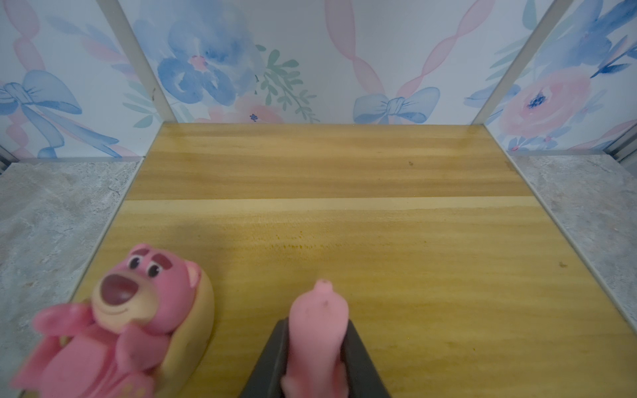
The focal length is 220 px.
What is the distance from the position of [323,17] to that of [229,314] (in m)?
0.322

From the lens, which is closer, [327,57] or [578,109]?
[327,57]

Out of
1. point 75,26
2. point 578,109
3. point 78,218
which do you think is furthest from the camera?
point 578,109

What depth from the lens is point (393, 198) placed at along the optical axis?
0.156 meters

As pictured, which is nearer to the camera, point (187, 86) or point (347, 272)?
point (347, 272)

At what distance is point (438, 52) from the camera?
0.319 meters

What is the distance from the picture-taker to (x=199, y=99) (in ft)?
1.122

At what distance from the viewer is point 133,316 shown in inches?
3.11

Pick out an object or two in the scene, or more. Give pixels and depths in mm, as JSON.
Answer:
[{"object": "small pink pig", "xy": [318, 310], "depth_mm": 81}, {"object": "pink bear figurine", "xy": [137, 310], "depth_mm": 80}]

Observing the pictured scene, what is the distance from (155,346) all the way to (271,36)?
0.327m

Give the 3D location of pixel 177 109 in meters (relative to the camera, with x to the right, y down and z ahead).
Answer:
(-0.215, -0.138, 0.352)

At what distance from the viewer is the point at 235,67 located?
1.026ft

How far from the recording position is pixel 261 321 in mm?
112

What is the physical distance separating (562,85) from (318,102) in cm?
41.0

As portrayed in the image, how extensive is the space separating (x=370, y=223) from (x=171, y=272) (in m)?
0.110

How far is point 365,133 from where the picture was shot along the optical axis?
19.3cm

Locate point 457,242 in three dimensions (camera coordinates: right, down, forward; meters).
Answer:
(0.091, 0.024, 0.140)

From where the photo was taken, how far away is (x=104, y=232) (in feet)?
0.440
